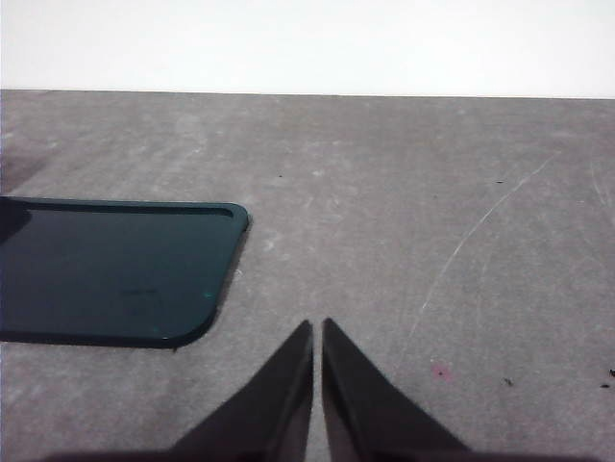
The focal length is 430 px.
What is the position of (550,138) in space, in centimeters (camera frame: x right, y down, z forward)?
(29.1, -11.3, 54.0)

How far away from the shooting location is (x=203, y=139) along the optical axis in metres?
0.55

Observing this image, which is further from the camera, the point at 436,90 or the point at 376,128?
the point at 436,90

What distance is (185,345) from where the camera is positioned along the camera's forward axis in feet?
0.88

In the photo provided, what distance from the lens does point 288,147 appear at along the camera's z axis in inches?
20.60

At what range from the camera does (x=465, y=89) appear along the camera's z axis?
66.1cm

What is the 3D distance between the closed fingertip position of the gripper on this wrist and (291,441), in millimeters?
40

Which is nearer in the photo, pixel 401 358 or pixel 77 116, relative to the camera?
pixel 401 358

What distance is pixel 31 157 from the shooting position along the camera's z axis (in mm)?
503

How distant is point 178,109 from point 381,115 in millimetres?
298

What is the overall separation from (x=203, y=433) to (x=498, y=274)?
29.4cm

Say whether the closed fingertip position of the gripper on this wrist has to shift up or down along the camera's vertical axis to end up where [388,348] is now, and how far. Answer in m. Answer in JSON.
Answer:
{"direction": "down", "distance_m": 0.043}

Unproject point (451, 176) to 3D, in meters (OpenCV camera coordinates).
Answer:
(0.143, -0.056, 0.456)

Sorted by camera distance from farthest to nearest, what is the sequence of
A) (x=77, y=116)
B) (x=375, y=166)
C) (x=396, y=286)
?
(x=77, y=116)
(x=375, y=166)
(x=396, y=286)

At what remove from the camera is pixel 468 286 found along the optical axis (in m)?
0.31

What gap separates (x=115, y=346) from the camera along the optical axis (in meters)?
0.27

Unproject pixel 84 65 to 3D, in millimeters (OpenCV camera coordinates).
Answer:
(-370, -262, 697)

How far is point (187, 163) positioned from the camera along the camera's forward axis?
488mm

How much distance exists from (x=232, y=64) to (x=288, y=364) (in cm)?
65.7

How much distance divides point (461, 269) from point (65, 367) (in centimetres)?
27.2

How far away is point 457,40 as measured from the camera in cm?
62.6

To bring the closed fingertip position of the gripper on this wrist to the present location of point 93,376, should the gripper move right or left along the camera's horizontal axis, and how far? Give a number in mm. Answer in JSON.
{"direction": "left", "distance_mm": 128}

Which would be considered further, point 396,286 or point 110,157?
point 110,157

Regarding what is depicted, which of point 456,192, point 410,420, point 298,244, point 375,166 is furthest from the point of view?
point 375,166

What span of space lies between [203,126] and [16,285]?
1.083ft

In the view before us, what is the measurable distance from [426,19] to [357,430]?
0.65 meters

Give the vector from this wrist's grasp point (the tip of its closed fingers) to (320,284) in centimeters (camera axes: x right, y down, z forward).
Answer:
(0.3, 1.0, 19.2)
